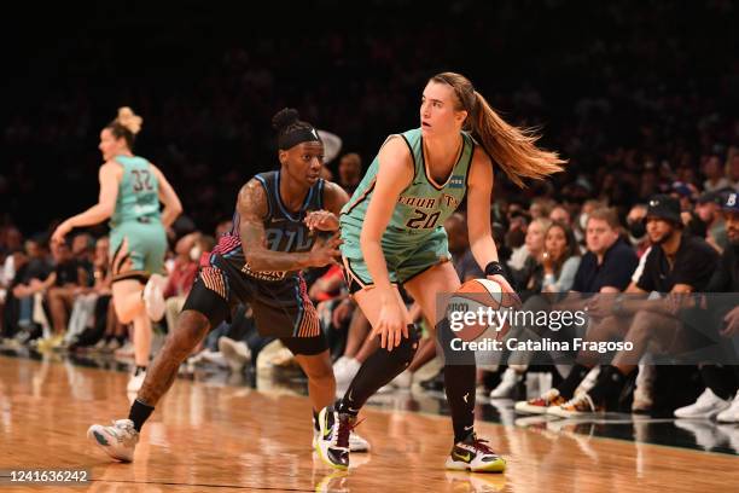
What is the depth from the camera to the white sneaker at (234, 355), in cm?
1822.4
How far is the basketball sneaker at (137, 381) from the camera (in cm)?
1436.9
